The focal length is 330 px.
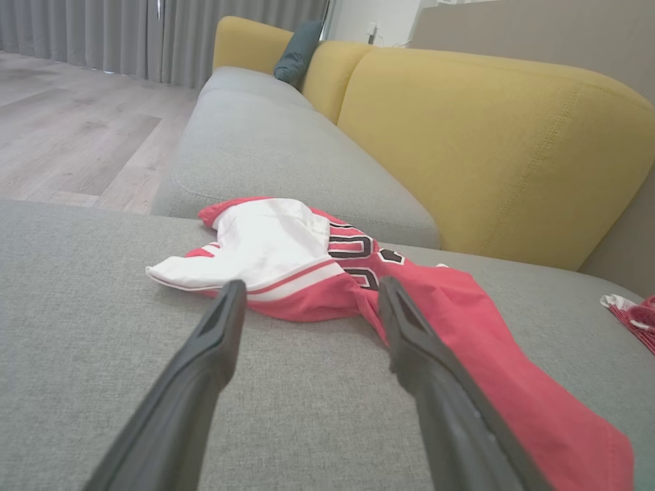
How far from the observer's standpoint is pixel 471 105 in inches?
29.17

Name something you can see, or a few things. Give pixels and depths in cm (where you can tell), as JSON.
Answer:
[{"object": "white sleeve", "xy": [255, 248], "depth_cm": 26.2}, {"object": "garment", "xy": [473, 341]}, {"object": "yellow backrest", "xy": [487, 150], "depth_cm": 67.8}]

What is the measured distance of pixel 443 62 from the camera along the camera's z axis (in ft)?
2.952

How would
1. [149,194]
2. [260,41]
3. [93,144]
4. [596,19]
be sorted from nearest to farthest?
[596,19] < [149,194] < [93,144] < [260,41]

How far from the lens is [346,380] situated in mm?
226

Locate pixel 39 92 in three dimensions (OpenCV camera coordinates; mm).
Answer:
(-1745, -937, 1901)

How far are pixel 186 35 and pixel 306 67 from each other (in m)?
1.654

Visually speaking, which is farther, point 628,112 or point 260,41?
point 260,41

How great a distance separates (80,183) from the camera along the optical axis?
1105mm

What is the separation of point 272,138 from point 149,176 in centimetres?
76.2

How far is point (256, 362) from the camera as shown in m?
0.219

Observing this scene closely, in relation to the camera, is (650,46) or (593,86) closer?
(593,86)

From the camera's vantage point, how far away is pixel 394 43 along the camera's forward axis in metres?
1.811

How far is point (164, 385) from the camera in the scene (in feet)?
0.209

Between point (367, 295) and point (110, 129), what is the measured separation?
6.261 feet

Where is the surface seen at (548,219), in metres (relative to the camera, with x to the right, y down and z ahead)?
(0.418, -0.048, 0.646)

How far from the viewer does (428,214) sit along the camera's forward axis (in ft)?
2.457

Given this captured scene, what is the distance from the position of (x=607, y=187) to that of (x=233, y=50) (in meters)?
2.523
